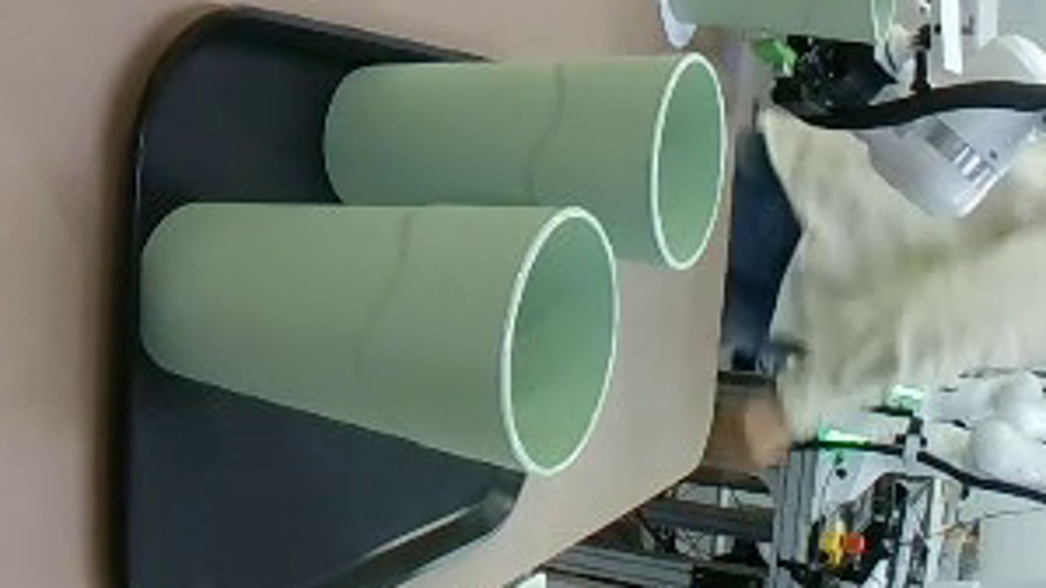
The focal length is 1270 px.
Which side of the tray at pixel (260, 516) do I nudge, left or right, so it ends up farther from the middle of the image?
Right

Pushing it toward the image centre, which direction does the tray at pixel (260, 516) go: left or right?
Right

